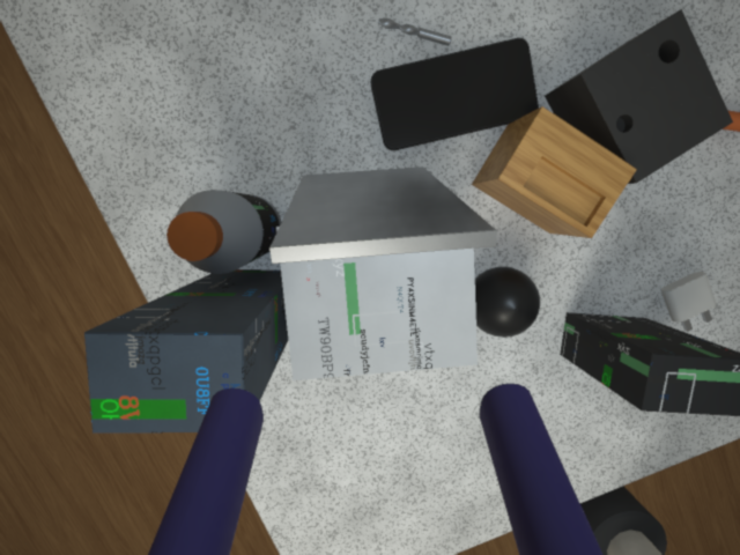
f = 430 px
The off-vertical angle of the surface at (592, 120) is 0°.
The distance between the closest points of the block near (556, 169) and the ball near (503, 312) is 0.049 meters.
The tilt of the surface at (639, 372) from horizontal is 90°.
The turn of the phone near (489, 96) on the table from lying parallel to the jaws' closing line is 12°.
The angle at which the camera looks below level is 81°.
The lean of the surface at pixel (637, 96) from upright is 90°.
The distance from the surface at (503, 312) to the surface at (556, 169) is 0.127 meters.
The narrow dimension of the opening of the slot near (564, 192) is 0.028 meters.
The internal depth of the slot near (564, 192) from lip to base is 0.007 meters.
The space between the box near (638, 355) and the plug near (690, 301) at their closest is 0.022 meters.
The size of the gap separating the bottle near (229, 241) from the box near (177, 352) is 0.012 meters.
